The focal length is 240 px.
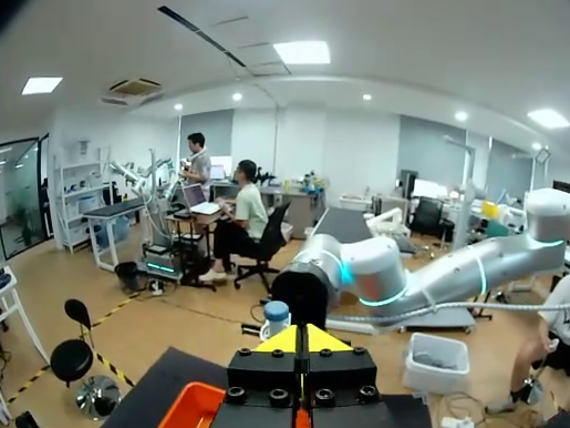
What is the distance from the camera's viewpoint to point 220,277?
2223 millimetres

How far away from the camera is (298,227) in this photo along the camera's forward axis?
3.734 meters

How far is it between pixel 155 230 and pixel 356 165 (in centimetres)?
397.4

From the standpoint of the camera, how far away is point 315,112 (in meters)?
4.590

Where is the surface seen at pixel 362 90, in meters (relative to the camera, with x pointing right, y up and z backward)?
(1.195, 2.017, -3.262)

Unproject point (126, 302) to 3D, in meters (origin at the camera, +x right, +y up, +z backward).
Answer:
(-1.585, -0.812, -1.817)

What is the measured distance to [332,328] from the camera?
169.4cm

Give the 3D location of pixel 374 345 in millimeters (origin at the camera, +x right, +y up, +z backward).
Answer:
(675, -986, -1486)

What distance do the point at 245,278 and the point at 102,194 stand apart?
12.077 feet

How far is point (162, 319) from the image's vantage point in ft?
5.494

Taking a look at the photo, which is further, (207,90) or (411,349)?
(207,90)

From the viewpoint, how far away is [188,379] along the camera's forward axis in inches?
16.85

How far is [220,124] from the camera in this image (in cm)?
527.1

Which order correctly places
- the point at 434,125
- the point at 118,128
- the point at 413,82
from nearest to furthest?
the point at 413,82, the point at 118,128, the point at 434,125

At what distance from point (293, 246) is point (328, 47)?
9.099 ft

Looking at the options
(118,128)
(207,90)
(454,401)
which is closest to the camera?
(454,401)

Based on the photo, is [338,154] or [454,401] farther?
[338,154]

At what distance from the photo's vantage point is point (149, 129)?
467.9 cm

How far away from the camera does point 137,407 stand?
0.306m

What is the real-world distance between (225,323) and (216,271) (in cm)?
62.2

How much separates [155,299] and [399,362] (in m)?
2.201

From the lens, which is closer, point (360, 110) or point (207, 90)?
point (207, 90)

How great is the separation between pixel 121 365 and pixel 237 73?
3731 millimetres
